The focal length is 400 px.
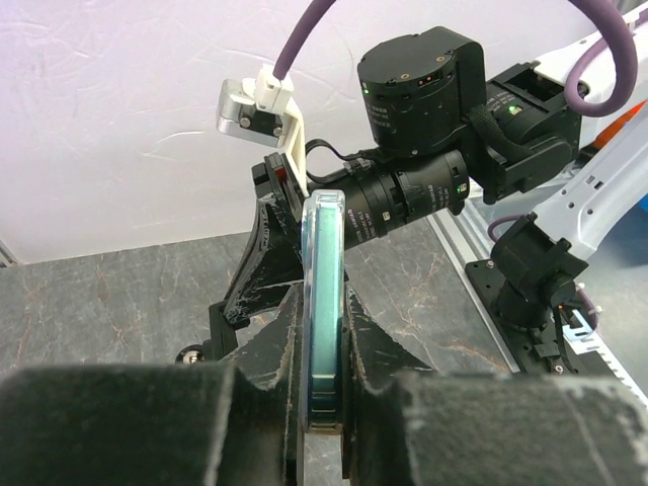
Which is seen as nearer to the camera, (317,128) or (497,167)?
(497,167)

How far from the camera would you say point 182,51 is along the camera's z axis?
1.699ft

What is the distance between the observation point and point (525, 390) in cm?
3.3

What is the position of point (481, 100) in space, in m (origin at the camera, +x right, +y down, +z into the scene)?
(0.094, -0.090, 0.246)

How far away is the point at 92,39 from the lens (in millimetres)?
490

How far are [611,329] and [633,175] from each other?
0.236 metres

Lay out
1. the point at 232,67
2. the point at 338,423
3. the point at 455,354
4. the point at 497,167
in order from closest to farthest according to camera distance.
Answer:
the point at 338,423
the point at 497,167
the point at 455,354
the point at 232,67

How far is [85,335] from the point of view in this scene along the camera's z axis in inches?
20.97

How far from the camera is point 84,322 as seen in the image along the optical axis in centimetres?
54.8

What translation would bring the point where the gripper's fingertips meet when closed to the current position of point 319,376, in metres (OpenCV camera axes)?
(-0.001, 0.015, -0.048)

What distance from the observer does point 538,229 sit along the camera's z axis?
42.3 cm

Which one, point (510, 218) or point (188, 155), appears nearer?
point (510, 218)

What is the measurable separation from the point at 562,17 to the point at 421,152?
0.538 meters

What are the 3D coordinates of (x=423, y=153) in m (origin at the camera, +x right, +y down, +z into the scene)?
(0.059, -0.057, 0.249)

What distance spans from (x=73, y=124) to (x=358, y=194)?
49.5 cm

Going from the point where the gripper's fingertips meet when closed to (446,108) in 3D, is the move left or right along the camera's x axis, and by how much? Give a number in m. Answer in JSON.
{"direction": "right", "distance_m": 0.069}

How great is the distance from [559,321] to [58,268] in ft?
2.365

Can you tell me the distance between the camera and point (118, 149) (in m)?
0.590

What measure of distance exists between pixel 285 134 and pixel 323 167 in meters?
0.443

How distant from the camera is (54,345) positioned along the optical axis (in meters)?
0.522

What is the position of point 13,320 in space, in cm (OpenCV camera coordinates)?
(-44.9, 10.8, 55.6)

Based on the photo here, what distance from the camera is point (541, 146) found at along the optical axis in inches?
10.06

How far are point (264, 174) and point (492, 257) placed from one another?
313 mm

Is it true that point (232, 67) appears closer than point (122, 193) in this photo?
Yes

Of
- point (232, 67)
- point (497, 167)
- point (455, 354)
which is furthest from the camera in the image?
point (232, 67)

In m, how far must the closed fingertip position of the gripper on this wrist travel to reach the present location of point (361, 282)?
0.436

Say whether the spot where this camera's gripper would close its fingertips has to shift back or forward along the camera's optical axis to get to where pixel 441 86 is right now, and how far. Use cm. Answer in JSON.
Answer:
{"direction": "forward", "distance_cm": 6.9}
